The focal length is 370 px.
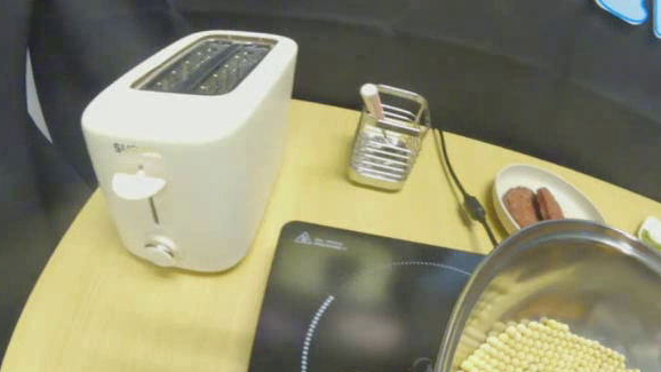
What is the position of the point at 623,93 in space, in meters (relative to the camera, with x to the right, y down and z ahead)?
(0.568, -0.242, 0.535)

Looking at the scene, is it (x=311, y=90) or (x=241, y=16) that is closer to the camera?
(x=241, y=16)

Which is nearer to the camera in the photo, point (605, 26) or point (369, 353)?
point (369, 353)

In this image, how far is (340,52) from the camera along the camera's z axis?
0.57 metres

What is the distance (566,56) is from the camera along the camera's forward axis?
1.706ft

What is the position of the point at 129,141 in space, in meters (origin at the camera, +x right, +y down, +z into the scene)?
(-0.128, -0.037, 0.208)

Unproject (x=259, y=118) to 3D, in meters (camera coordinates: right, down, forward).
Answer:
(-0.055, -0.060, 0.275)

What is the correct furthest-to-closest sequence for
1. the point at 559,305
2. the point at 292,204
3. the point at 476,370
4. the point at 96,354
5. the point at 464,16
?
the point at 464,16
the point at 292,204
the point at 96,354
the point at 559,305
the point at 476,370

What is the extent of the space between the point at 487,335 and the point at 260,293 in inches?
8.18

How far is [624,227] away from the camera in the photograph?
0.53m

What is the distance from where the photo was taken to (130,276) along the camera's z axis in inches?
12.06

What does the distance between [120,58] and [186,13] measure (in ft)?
0.53

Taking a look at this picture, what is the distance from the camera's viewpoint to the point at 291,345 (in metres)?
0.23

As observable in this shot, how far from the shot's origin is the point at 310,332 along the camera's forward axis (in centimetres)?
24.0

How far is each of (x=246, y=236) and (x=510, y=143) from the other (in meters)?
0.57

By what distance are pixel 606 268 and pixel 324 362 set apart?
215 mm

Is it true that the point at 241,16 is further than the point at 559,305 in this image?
Yes

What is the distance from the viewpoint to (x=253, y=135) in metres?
0.27

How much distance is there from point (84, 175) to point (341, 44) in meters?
0.66

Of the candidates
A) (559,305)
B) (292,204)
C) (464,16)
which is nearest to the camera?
(559,305)

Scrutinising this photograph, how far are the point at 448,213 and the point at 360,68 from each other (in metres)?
0.32

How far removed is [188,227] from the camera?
0.878 ft

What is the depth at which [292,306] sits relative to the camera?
0.840 ft
